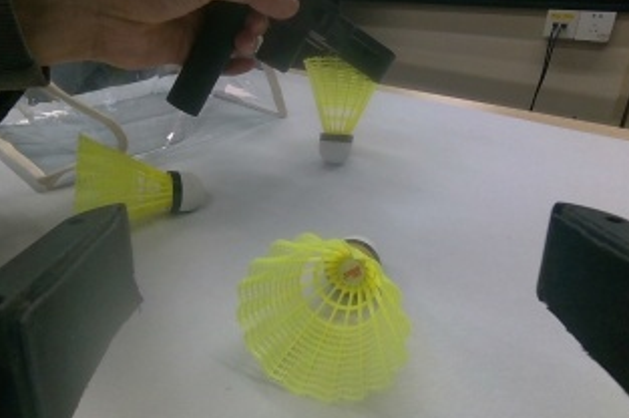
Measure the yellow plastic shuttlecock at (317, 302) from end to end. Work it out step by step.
Actual size: about 6.2 cm
Opposite edges: (298, 237), (347, 398)
Size in pixels = sqrt((347 - 298)^2 + (398 - 237)^2) = 168 px
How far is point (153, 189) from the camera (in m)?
0.271
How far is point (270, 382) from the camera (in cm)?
17.0
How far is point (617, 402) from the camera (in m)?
0.158
